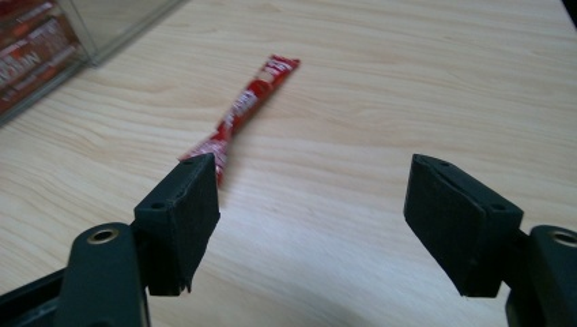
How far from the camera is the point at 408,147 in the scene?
0.194 metres

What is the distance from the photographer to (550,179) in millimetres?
178

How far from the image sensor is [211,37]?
0.290 m

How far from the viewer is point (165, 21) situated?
31.4 cm

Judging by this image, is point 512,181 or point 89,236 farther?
point 512,181

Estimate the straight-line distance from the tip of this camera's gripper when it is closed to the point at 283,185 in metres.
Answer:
0.065

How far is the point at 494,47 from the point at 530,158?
145 mm

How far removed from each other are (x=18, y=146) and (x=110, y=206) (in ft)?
0.307

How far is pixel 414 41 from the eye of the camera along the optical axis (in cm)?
28.4

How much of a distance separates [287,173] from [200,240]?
101 mm

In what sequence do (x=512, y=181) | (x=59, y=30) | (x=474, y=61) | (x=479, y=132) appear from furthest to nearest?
1. (x=474, y=61)
2. (x=59, y=30)
3. (x=479, y=132)
4. (x=512, y=181)

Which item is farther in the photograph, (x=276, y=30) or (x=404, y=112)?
(x=276, y=30)

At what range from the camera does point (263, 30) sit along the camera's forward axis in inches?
11.78

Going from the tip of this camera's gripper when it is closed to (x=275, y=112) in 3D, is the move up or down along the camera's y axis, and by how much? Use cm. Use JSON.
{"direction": "up", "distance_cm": 4.4}

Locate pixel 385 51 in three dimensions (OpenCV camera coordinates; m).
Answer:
(0.090, -0.104, 0.272)

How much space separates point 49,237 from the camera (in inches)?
6.12

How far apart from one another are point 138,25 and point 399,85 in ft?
0.828

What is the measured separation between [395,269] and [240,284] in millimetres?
75

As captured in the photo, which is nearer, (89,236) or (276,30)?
(89,236)

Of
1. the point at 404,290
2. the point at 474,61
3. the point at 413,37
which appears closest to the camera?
the point at 404,290

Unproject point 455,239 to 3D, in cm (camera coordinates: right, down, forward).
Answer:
(4.3, 2.0, 7.6)

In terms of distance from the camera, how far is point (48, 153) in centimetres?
19.4

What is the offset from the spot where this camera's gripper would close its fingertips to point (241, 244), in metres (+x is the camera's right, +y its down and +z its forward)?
(-0.033, 0.035, 0.040)

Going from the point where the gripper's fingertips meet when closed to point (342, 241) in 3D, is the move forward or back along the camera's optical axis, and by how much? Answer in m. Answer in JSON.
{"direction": "forward", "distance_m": 0.041}

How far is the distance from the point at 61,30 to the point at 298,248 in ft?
0.806

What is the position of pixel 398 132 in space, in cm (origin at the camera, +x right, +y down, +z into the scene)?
(7.6, -2.1, 20.4)

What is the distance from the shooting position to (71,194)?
0.567 ft
